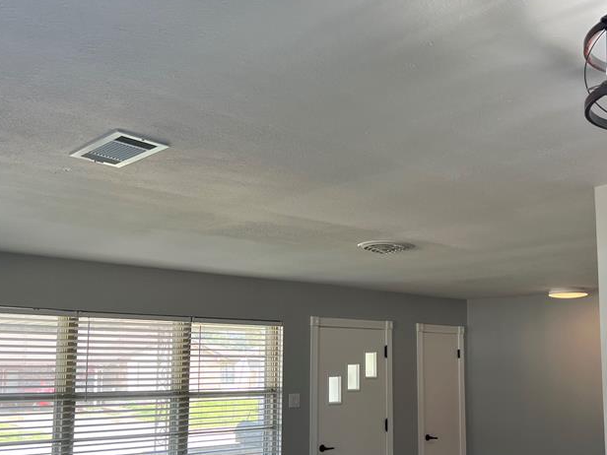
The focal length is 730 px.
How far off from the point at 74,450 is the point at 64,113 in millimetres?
3464

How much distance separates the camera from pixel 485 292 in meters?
7.33

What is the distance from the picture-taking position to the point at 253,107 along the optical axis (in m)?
2.40

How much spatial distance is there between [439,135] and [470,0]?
0.93 meters

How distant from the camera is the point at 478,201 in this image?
11.4 ft

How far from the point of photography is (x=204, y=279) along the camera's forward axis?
6099mm

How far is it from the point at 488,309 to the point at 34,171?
575 centimetres

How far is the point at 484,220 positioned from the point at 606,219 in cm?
81

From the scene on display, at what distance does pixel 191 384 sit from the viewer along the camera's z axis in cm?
591

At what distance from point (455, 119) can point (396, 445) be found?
5.35 m

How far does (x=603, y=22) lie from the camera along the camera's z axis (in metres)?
1.54

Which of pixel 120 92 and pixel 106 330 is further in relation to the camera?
pixel 106 330

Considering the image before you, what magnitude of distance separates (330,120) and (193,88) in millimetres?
480

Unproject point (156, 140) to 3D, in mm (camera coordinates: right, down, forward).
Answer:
(-527, -311, 2729)

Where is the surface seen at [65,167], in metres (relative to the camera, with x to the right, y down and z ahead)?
(-0.96, -0.24, 3.09)

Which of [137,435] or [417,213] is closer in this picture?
[417,213]

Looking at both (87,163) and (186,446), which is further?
(186,446)

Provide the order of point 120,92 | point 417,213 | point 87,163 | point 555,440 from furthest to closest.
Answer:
point 555,440 → point 417,213 → point 87,163 → point 120,92

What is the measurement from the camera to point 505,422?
7.44m

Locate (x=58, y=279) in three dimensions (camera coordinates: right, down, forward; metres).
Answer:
(-1.73, 0.38, 5.36)

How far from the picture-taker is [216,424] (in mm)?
5987

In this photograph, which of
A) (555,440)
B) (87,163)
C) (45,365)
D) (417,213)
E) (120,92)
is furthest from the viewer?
(555,440)

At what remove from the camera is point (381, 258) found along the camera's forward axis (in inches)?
205
